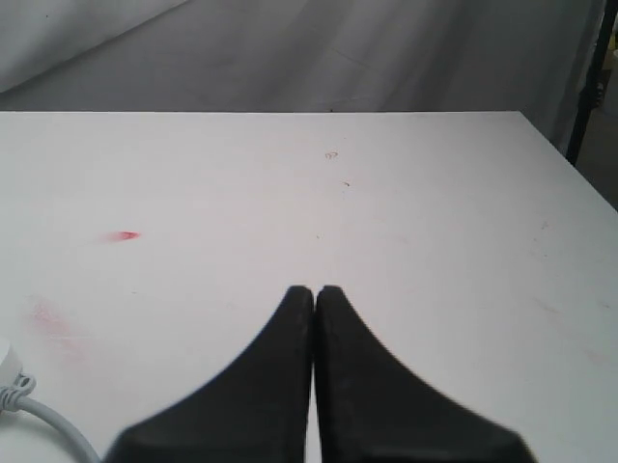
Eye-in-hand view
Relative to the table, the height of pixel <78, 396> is 0.0 cm.
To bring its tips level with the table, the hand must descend 16.9 cm.
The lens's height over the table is 26.4 cm.
